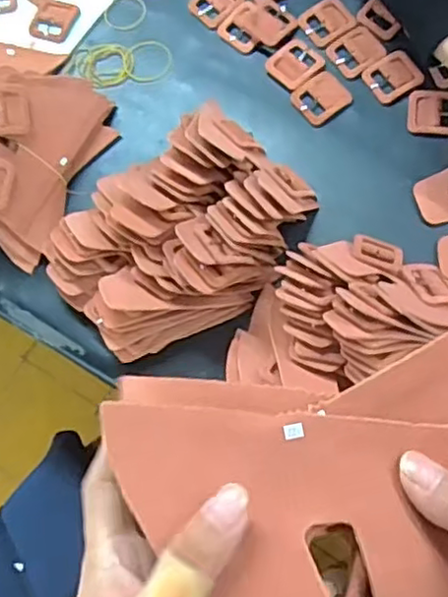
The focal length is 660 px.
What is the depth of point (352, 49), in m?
0.68
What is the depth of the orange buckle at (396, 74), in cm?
67.6
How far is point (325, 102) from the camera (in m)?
0.67
